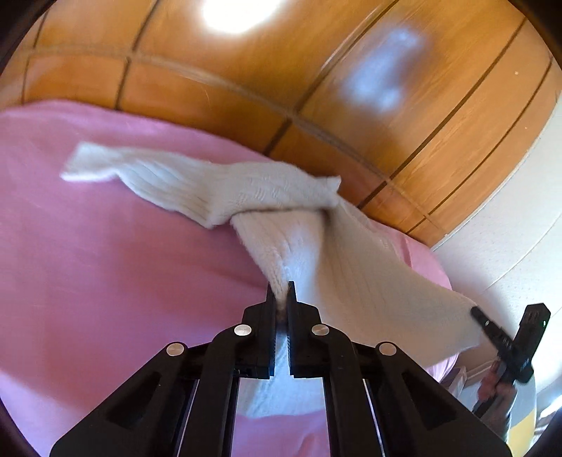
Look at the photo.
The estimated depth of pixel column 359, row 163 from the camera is 22.1 in.
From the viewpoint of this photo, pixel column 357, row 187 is 25.0 in away.
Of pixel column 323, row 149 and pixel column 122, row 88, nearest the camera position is pixel column 122, row 88.
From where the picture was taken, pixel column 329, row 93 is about 15.7 in away.
